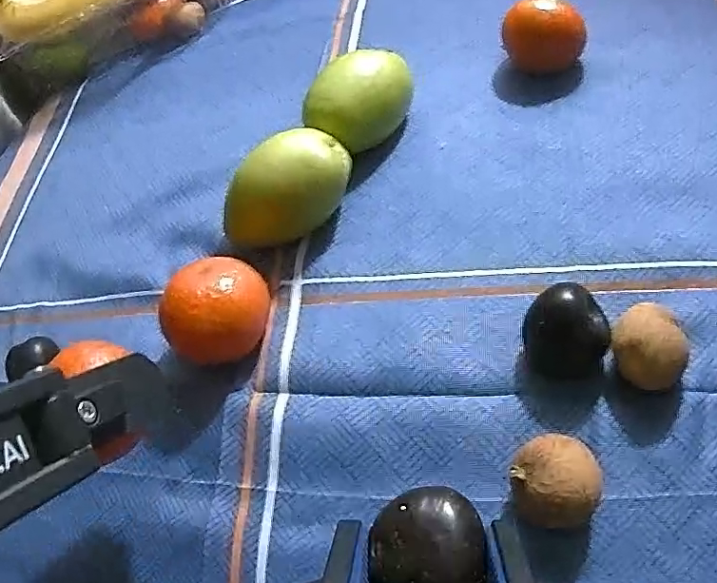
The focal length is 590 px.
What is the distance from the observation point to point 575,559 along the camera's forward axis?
141 millimetres

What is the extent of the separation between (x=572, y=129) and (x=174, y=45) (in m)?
0.26

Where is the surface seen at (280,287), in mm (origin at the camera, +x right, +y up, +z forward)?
(-29, 2, 216)

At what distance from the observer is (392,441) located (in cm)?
17.4

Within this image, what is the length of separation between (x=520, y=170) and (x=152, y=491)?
0.586 ft

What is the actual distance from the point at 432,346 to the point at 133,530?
125 millimetres

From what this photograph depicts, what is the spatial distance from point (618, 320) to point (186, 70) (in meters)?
0.28

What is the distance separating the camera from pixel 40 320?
0.26 meters

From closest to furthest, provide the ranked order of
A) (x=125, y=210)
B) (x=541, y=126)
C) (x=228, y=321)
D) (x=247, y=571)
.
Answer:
(x=247, y=571) → (x=228, y=321) → (x=541, y=126) → (x=125, y=210)

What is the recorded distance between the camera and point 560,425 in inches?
6.33

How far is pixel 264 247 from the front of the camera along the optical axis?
8.75 inches

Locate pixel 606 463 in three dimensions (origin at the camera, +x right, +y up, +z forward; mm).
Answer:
(71, -48, 151)

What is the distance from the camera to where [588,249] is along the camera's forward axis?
7.34 inches

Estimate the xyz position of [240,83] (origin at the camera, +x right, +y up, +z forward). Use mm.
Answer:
(-64, 112, 293)

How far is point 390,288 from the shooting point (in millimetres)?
201

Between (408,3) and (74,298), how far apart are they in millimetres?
223

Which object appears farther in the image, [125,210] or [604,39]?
[125,210]

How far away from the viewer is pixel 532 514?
0.14 meters

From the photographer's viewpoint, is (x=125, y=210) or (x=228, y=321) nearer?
(x=228, y=321)

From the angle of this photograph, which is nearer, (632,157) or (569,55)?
(632,157)

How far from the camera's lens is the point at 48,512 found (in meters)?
0.20

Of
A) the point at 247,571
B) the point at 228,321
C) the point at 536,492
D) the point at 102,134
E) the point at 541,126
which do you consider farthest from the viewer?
the point at 102,134

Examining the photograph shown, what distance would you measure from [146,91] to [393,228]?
0.666ft
